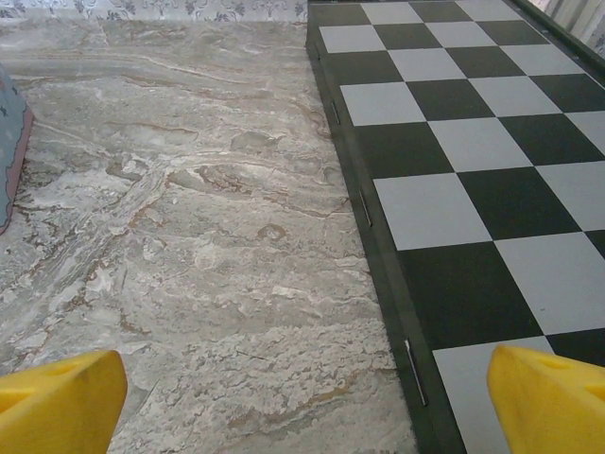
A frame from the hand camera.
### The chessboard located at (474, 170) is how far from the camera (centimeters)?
Roughly 17.4 cm.

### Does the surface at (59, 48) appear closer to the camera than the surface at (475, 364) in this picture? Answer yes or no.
no

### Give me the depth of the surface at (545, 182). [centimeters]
16.9 cm, roughly.

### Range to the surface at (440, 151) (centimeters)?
Around 18.2 cm.

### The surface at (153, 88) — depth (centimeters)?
Roughly 28.5 cm from the viewpoint.

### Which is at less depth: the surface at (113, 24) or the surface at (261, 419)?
That's the surface at (261, 419).

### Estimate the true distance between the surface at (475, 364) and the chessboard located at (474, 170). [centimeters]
The distance is about 9.4 cm.

